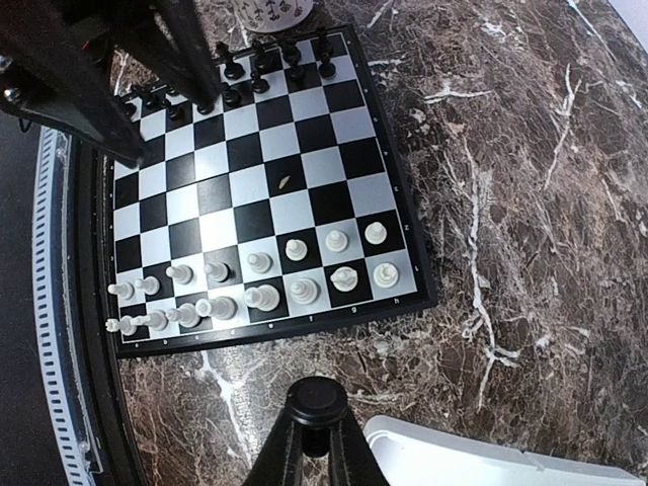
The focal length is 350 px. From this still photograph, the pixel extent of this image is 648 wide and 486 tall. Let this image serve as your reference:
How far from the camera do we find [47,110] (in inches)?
3.85

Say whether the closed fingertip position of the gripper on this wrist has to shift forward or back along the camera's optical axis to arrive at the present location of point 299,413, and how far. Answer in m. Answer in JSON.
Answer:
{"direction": "back", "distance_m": 0.017}

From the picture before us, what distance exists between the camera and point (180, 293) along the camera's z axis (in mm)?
271

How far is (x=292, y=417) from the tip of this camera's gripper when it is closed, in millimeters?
20

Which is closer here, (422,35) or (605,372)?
(605,372)

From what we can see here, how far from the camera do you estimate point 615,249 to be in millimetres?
237

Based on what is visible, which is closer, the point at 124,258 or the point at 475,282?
the point at 475,282

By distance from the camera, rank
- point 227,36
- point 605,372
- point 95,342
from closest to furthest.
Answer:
point 605,372
point 95,342
point 227,36

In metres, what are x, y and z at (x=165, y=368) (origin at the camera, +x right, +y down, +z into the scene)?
(-0.133, 0.111, 0.277)

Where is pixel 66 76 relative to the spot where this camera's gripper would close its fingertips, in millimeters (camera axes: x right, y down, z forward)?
(-76, -103, -15)

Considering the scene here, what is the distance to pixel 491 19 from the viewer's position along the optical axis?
0.987 feet

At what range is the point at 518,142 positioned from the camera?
0.27m

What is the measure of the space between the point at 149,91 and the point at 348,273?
277 mm

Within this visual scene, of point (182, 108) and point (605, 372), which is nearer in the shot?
point (605, 372)

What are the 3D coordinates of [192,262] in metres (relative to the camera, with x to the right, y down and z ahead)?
(-0.100, 0.016, 0.274)

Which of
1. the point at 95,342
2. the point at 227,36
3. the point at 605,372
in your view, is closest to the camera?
the point at 605,372

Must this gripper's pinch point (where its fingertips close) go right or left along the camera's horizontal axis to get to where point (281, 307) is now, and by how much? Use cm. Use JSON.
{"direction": "left", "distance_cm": 2.5}

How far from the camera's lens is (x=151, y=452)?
263 mm

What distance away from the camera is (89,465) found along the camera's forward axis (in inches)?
10.26

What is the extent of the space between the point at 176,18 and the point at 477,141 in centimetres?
26.3

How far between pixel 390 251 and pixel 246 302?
4.53 inches

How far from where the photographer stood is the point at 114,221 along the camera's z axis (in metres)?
0.30

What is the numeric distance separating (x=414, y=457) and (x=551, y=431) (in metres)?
0.12

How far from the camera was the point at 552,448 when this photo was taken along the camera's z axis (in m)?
0.21

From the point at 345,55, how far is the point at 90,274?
33.5 centimetres

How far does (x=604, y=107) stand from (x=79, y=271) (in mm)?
591

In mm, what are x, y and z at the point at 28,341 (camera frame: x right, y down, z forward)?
(-339, 116, 303)
